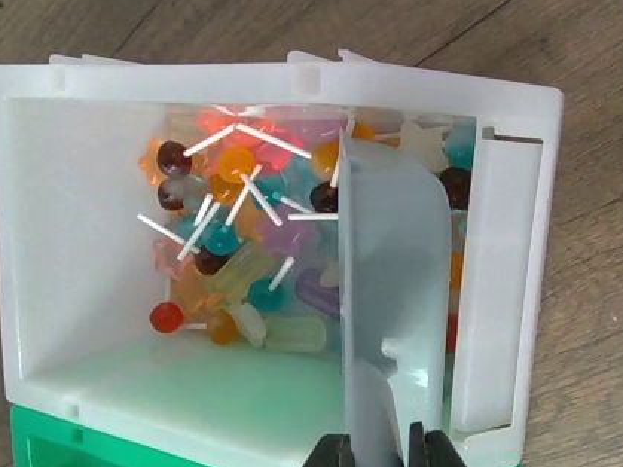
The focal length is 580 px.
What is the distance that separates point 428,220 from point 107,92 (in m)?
0.116

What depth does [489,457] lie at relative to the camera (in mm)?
169

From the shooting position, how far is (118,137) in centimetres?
23.9

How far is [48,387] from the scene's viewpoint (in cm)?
21.5

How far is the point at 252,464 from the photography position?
0.172 m

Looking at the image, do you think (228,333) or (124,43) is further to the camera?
(124,43)

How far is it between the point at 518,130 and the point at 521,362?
69mm

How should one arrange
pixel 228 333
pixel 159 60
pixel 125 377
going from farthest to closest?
pixel 159 60
pixel 228 333
pixel 125 377

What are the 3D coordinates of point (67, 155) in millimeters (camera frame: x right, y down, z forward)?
(-89, -28, 224)

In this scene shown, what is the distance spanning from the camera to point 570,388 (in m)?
0.200

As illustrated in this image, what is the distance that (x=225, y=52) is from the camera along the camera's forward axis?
0.254 metres

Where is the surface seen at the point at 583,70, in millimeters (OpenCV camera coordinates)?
(90, -54, 186)

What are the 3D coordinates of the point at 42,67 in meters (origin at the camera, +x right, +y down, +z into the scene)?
(-0.085, -0.053, 0.196)

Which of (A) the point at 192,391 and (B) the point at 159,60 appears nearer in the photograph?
(A) the point at 192,391

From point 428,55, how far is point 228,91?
0.280 ft

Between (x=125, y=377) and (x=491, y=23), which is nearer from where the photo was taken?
(x=491, y=23)

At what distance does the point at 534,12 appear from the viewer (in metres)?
0.192

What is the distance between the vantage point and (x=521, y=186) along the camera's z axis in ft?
0.520

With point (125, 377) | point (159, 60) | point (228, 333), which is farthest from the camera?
point (159, 60)

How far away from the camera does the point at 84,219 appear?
0.233 meters

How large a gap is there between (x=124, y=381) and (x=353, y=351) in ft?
0.428

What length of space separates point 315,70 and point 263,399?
114 mm

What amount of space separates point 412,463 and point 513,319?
0.100 metres
